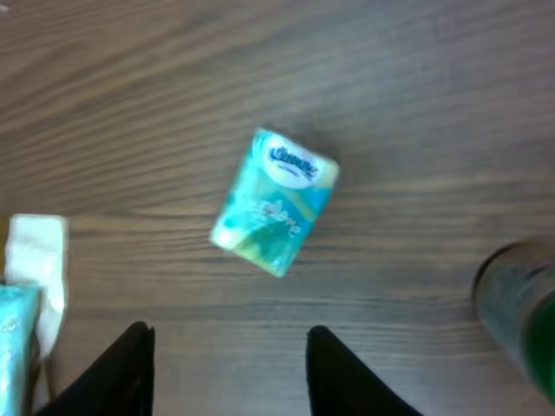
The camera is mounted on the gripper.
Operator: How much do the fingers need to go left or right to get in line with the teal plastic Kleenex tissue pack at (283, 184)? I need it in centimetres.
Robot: Something like 2.3 cm right.
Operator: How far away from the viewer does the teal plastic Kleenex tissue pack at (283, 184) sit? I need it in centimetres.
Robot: Its depth is about 20.6 cm.
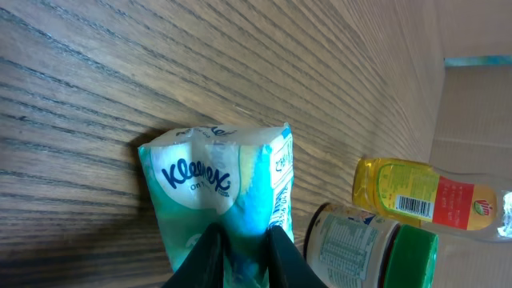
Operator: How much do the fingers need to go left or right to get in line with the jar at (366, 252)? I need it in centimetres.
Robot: Something like 8.1 cm right.
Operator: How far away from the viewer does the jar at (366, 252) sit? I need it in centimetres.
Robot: Its depth is about 18.5 cm.
